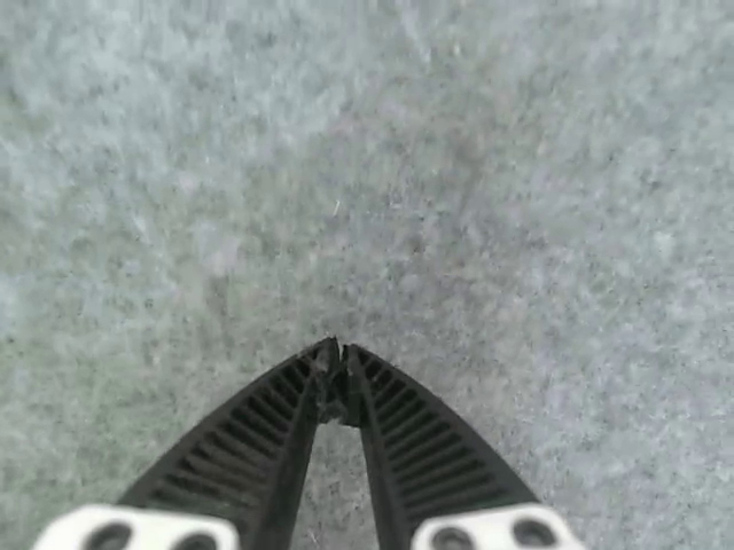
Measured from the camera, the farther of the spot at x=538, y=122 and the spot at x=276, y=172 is the spot at x=538, y=122.
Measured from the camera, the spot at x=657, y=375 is eighteen centimetres away.
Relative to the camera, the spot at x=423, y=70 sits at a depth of seventeen centimetres.
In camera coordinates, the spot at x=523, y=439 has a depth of sixteen centimetres.
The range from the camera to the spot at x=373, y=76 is seventeen centimetres.
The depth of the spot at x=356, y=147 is sixteen centimetres.
